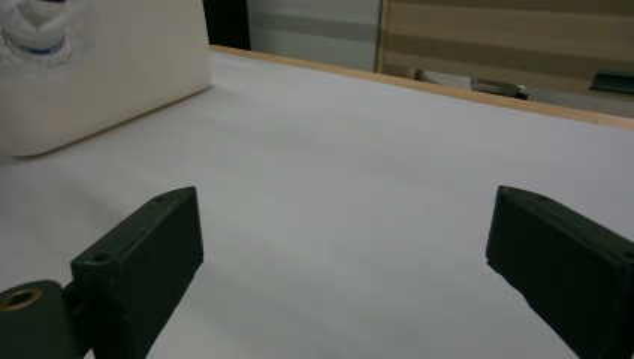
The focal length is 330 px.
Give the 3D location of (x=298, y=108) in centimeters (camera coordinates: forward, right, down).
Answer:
(37.8, -2.1, -8.2)

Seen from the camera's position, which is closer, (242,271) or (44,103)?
(242,271)

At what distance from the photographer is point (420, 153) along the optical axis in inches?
11.58

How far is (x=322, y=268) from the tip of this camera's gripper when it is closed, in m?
0.092

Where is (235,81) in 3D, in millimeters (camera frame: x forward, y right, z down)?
(456, -114, -137)

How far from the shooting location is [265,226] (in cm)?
22.1

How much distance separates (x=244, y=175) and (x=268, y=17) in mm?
1659

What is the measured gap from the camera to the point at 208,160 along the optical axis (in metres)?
0.291

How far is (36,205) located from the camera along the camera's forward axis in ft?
0.798

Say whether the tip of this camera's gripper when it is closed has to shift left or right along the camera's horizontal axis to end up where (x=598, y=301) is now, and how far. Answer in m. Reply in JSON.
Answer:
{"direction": "right", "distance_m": 0.046}

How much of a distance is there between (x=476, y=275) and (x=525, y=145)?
178 millimetres

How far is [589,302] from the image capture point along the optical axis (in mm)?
64

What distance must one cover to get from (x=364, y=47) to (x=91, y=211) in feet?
4.751

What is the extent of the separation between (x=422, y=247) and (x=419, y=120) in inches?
7.29

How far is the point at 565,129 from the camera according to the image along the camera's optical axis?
12.87 inches

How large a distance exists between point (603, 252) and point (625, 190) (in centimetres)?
25.6

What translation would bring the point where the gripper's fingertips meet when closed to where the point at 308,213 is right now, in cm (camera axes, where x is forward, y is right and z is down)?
(12.0, -1.4, 1.8)

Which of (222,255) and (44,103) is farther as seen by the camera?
(44,103)

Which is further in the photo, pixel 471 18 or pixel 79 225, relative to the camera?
pixel 471 18

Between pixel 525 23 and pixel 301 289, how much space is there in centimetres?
137.4

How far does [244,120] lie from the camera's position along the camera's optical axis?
14.00 inches

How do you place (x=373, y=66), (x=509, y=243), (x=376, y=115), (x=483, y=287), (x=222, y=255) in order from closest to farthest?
1. (x=509, y=243)
2. (x=483, y=287)
3. (x=222, y=255)
4. (x=376, y=115)
5. (x=373, y=66)

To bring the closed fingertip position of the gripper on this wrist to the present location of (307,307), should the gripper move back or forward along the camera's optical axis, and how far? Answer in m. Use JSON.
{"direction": "forward", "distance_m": 0.059}

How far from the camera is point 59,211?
238mm

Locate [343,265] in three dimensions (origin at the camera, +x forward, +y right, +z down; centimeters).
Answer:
(19.4, 1.6, 5.1)

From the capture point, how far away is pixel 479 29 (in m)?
1.236

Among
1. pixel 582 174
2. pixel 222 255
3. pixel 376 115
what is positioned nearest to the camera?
pixel 222 255
